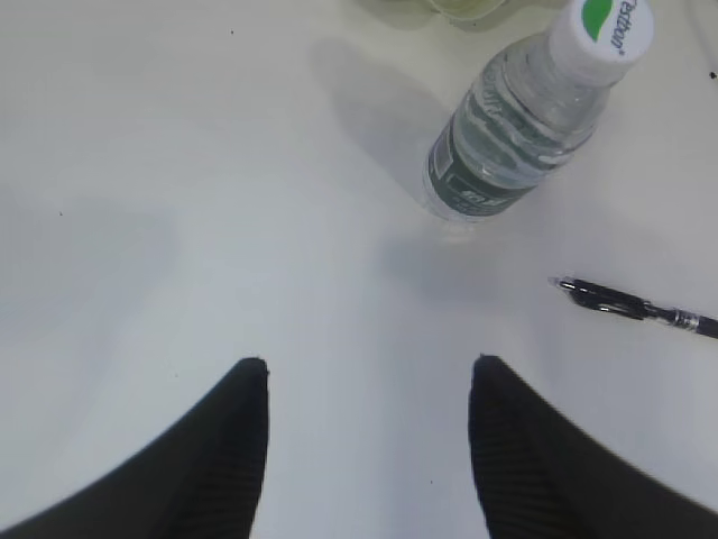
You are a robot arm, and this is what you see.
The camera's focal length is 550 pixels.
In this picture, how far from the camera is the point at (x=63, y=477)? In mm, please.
292 millimetres

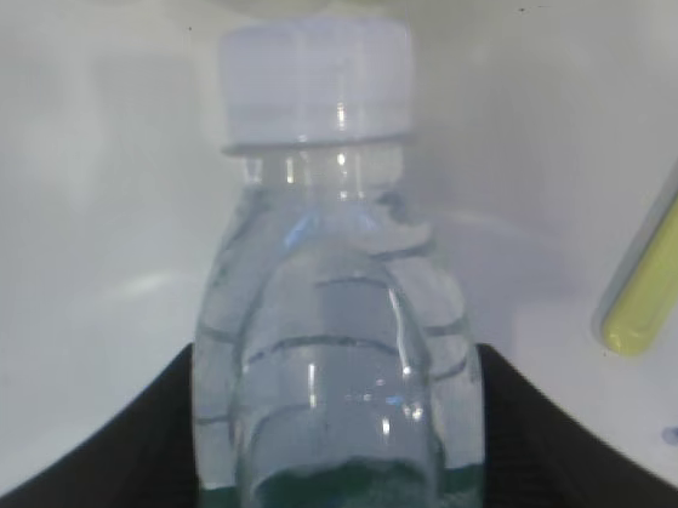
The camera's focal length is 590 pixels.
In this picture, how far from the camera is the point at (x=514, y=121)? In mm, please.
214 millimetres

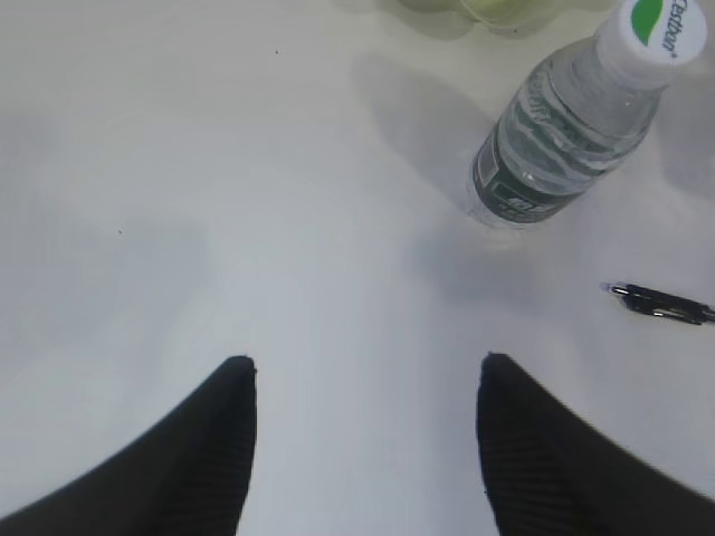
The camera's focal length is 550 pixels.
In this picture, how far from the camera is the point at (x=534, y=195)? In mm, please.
283 millimetres

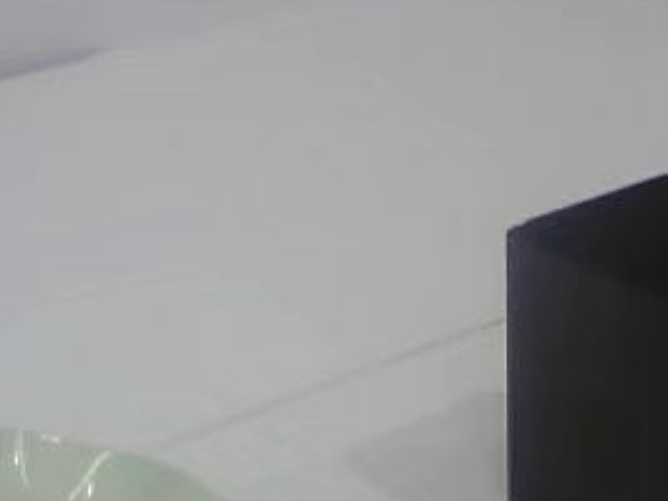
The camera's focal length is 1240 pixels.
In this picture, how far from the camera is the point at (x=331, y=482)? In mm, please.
450 millimetres

